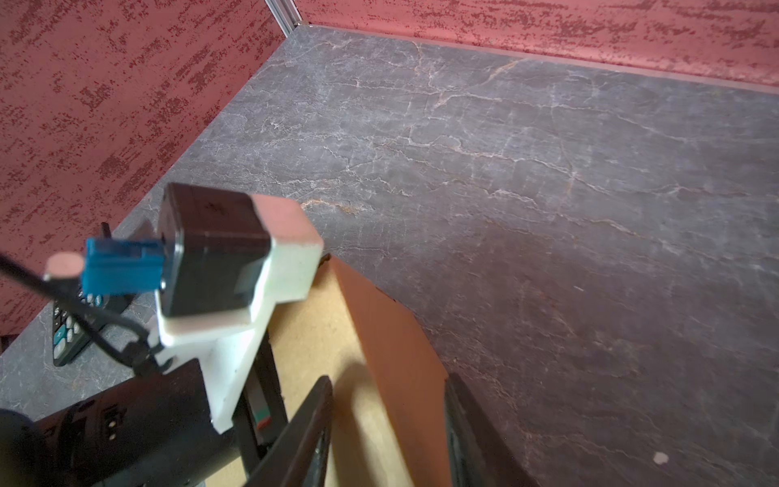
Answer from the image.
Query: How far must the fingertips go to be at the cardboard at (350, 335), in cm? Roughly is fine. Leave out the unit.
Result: 2
